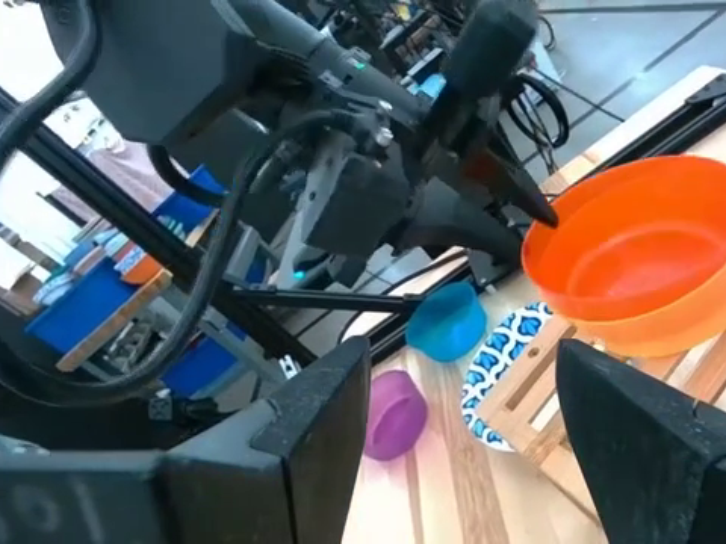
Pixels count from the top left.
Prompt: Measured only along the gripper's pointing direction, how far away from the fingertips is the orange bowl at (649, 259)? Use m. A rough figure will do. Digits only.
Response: 0.18

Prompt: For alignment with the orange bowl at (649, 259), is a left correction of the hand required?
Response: Nope

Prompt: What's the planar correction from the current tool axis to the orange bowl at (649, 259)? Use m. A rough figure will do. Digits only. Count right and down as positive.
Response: (0.13, 0.04)

